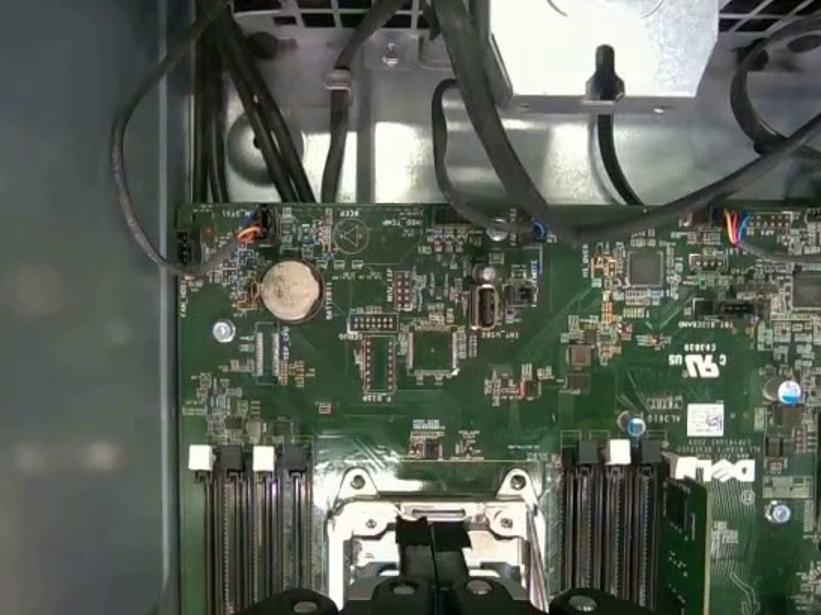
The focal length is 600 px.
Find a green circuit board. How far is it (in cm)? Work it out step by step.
Location: (433, 355)
Edge pixels: (181, 409), (818, 441)
Apparent span = √((818 − 181)² + (441 − 409)²) = 638 px
Real span ≈ 22.6 cm
Depth = focal length × real span ÷ apparent span = 600 × 22.6 ÷ 638 = 21.3 cm
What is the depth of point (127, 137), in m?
0.17
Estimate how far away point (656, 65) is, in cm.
12.4
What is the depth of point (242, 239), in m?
0.19
